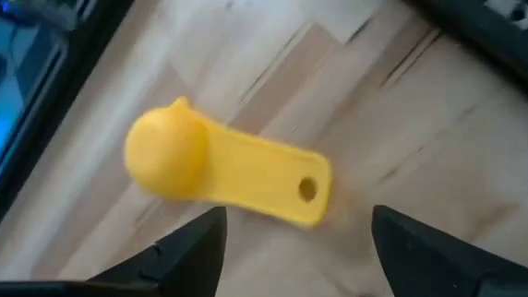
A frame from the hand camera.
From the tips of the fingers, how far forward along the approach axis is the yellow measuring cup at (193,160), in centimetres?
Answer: 5.2
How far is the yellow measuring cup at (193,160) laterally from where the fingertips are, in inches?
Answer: 2.1 to the left
